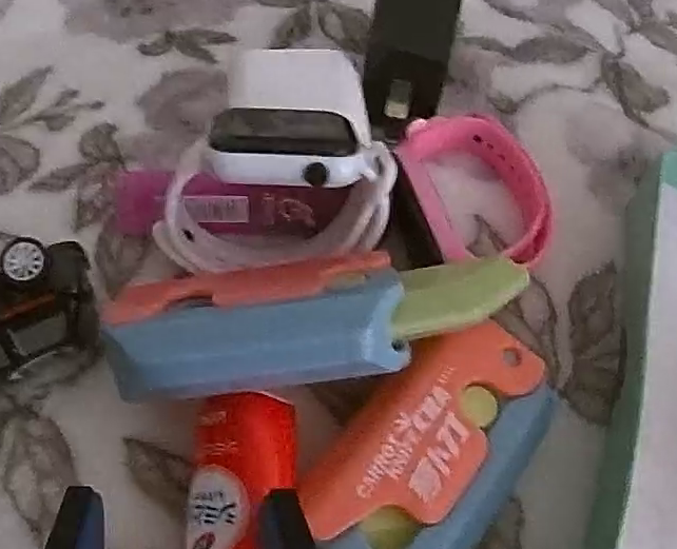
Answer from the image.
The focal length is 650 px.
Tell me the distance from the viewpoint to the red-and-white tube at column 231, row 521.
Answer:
13 centimeters
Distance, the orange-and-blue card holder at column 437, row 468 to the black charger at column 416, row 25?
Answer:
13 centimeters
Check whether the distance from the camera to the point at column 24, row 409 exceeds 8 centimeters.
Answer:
yep
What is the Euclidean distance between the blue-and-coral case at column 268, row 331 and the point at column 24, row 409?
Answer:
8 centimeters
